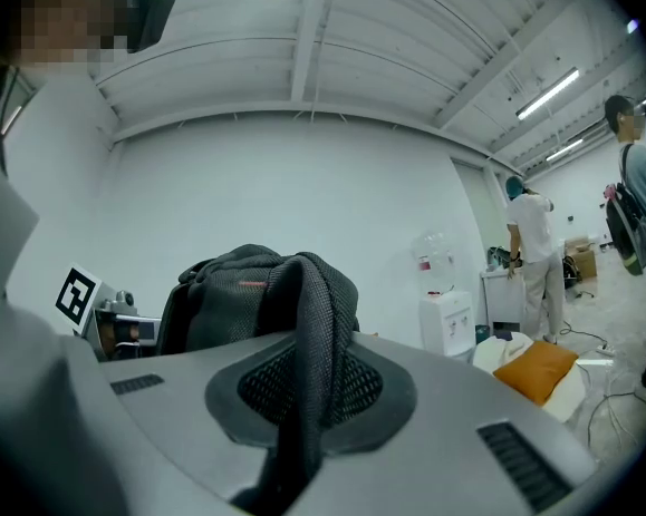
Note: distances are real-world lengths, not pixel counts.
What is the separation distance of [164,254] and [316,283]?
1375 millimetres

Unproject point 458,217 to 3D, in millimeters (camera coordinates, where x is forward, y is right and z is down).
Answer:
(1663, 1594, -454)

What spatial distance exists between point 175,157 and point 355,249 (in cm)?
172.4

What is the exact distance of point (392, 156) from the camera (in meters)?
1.55

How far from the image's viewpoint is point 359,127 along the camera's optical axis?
5.012 feet

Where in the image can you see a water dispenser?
(447, 307)

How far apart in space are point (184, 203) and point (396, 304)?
181.7cm

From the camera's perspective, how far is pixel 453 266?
1064mm

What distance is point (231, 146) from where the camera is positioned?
3.789ft

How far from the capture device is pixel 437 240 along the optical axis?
108.5 cm

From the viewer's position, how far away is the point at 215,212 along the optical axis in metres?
1.05

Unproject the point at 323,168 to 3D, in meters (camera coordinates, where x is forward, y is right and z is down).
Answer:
(1.319, 0.004, -0.756)

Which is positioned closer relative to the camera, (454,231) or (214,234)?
(214,234)

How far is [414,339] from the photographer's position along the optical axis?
1270 millimetres

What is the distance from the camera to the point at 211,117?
114.4cm

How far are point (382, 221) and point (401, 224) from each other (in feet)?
0.66

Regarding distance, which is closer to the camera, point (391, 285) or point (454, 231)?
point (391, 285)

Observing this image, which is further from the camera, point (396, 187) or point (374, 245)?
point (396, 187)
